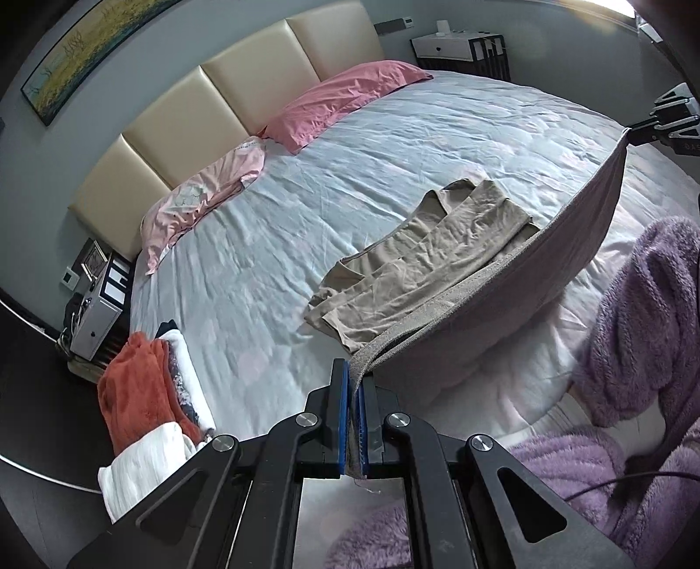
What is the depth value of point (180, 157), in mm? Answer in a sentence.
The z-distance from the camera to point (180, 157) is 964 millimetres.
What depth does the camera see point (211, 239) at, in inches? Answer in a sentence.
Point (211, 239) sits 30.5 inches from the camera.
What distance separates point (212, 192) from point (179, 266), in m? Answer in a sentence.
Point (212, 192) and point (179, 266) are 0.328 metres apart.
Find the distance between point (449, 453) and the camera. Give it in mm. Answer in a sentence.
From the lens, point (449, 453) is about 64 millimetres away.
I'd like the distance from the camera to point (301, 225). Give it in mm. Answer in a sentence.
The distance from the camera to point (301, 225) is 619 millimetres.
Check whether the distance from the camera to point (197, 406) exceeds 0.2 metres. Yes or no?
Yes
